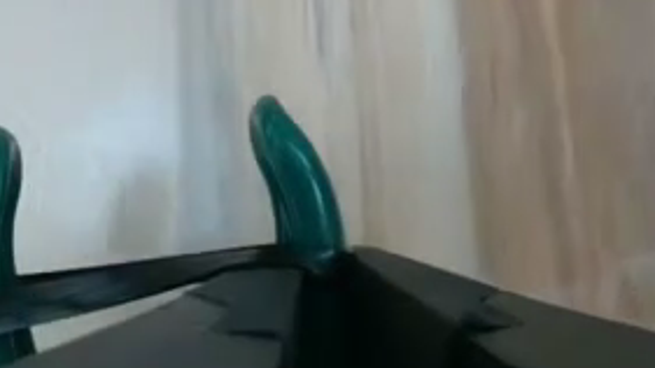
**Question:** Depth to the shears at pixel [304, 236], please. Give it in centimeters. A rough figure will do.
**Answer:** Looks like 10 centimeters.

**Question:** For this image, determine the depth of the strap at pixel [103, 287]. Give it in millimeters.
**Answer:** Close to 99 millimeters.

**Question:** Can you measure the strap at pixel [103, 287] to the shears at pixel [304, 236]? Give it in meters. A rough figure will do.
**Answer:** It's about 0.03 meters.

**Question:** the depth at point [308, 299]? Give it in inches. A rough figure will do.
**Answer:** Close to 4 inches.

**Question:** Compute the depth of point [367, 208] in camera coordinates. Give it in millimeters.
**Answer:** Looks like 138 millimeters.

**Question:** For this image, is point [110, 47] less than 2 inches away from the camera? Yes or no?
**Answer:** no

